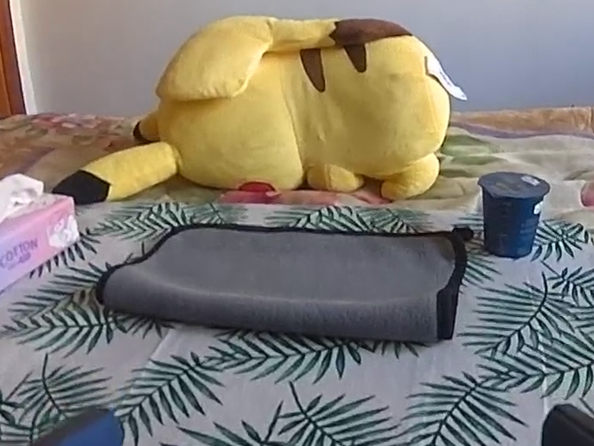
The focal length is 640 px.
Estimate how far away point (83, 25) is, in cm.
181.2
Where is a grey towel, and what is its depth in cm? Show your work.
Location: (280, 281)
Edge pixels: (102, 279), (459, 287)
Apparent span = √((459 - 102)² + (287 - 279)²) = 357 px
True span ≈ 29.4 cm
Distance = focal length × true span / apparent span = 640 × 29.4 / 357 = 52.7 cm
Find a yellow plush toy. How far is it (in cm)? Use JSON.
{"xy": [328, 105], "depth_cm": 76.5}
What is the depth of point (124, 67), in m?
1.86
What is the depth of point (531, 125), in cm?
96.5
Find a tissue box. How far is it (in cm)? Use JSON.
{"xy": [30, 237], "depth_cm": 57.4}
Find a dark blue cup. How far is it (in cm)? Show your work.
Location: (511, 195)
Edge pixels: (514, 172), (514, 258)
Apparent span = 258 - 172 = 86 px
True span ≈ 8.0 cm
Distance = focal length × true span / apparent span = 640 × 8.0 / 86 = 59.5 cm
